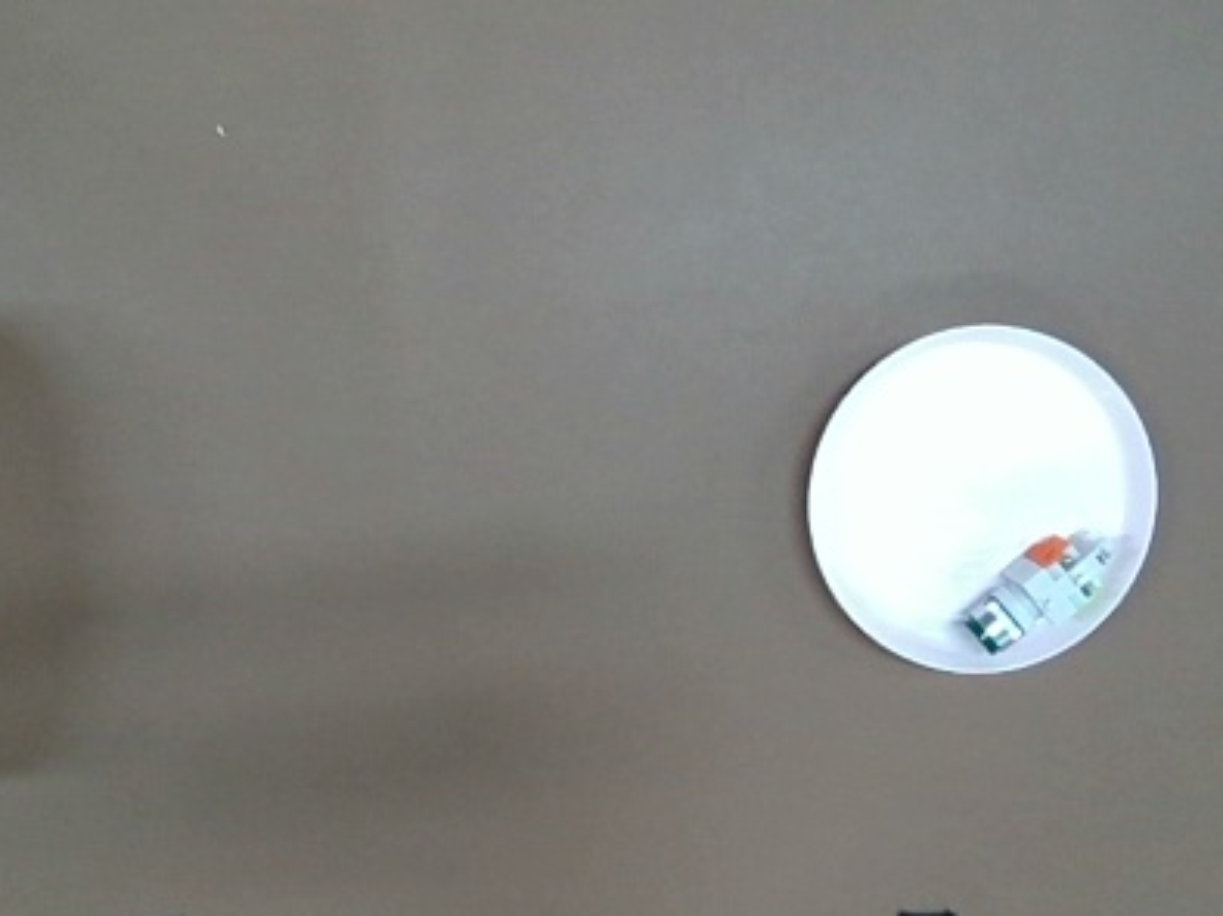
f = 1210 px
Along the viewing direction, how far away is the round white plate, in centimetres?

64.0 cm

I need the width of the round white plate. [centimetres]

18.5 cm

